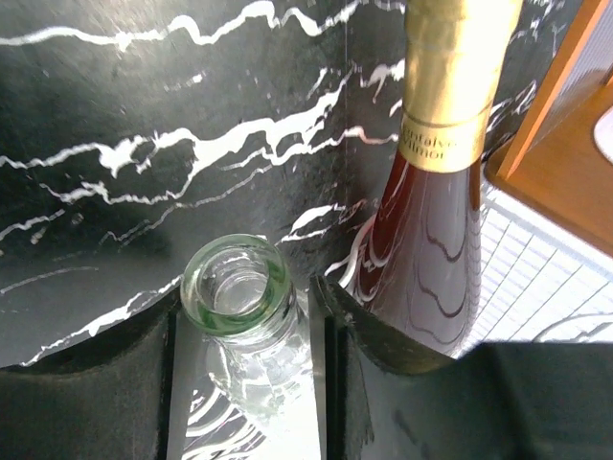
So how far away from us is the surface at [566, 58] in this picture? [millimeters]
Approximately 258 millimeters.

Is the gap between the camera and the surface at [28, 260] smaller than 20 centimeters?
Yes.

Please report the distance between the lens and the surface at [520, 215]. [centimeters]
49.3 centimeters or so.

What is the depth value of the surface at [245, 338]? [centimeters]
Estimated at 11.7 centimeters.

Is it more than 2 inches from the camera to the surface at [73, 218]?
Yes.

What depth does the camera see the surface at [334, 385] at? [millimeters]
The depth is 86 millimeters.

